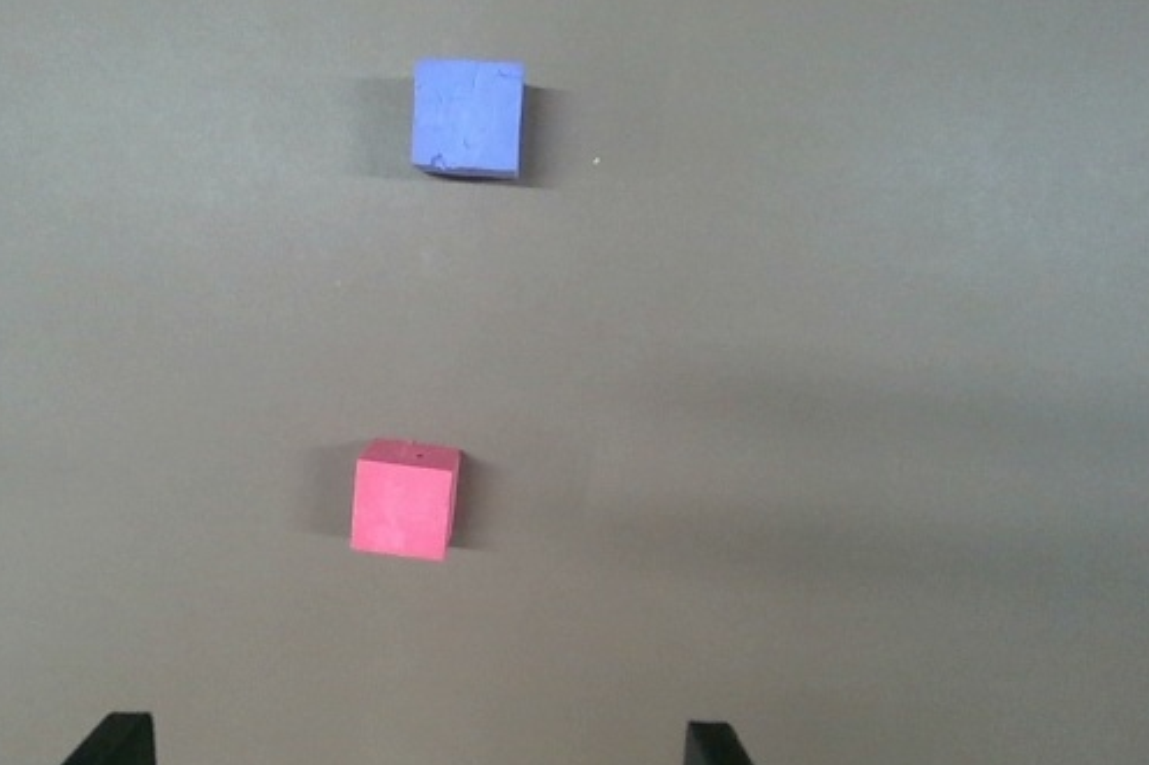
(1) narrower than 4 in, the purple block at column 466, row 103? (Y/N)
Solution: Y
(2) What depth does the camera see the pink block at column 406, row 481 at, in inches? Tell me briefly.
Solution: The pink block at column 406, row 481 sits about 21.8 in away.
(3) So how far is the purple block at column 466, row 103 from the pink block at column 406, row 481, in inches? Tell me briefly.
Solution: About 8.8 in, straight-line.
